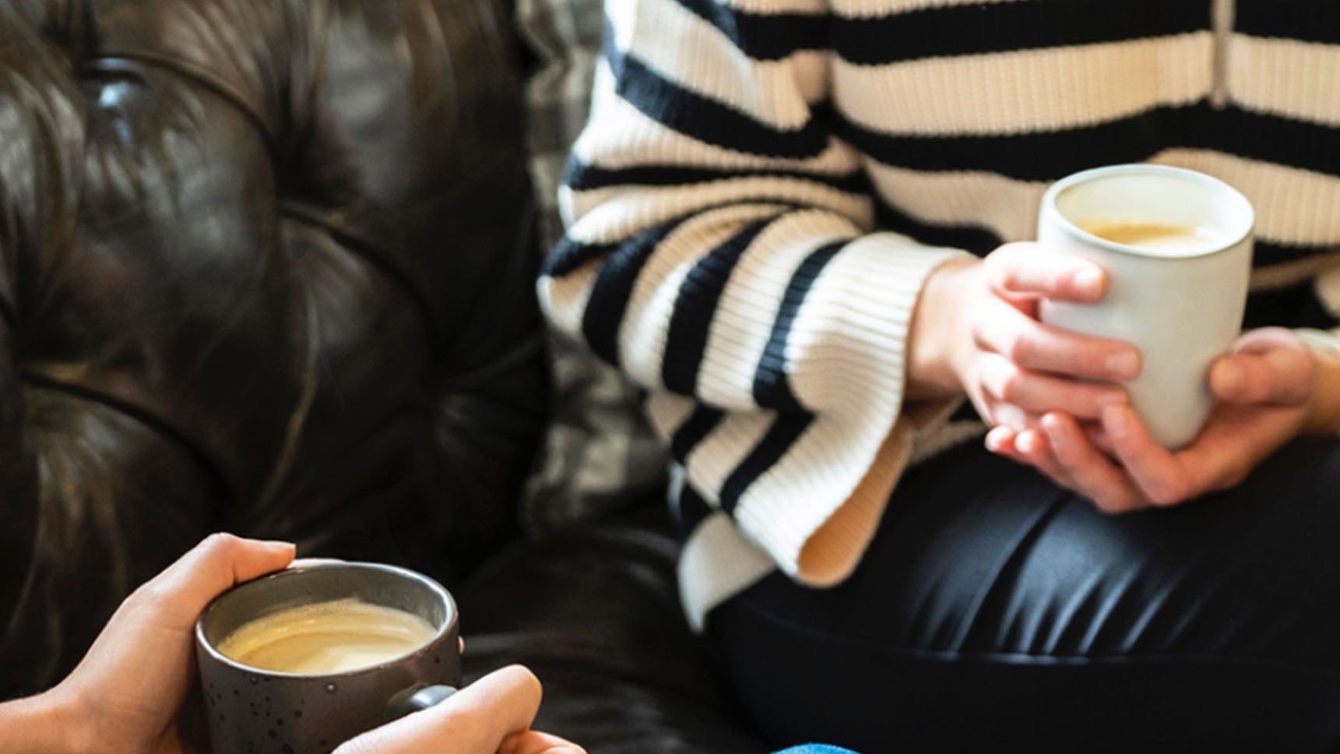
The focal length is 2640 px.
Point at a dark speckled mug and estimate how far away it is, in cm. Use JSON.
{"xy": [313, 703], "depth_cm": 90.9}
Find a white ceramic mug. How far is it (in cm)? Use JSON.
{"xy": [1157, 281], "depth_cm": 109.9}
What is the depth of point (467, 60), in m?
1.403
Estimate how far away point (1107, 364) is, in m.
1.135
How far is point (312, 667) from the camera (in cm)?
92.6
